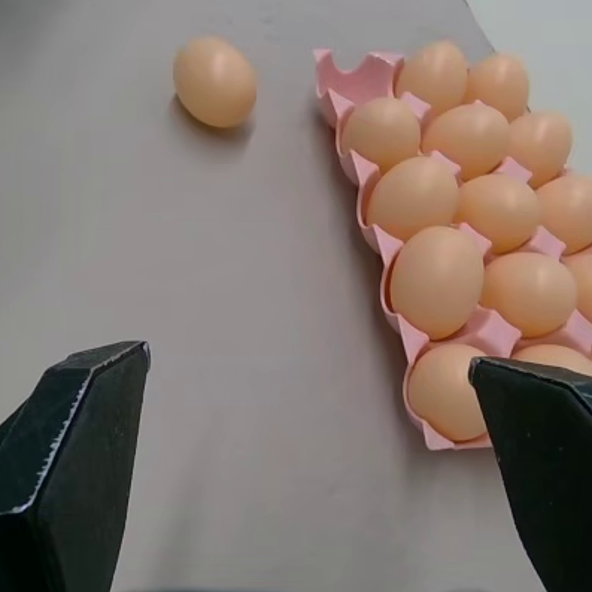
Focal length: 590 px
### Please determine how far apart the egg and the carton are. Roughly is fine.
3 inches

### The carton or the egg: which one is nearer the camera?
The egg

### I'm wondering whether the egg is less wide than 0.96 inches.
No

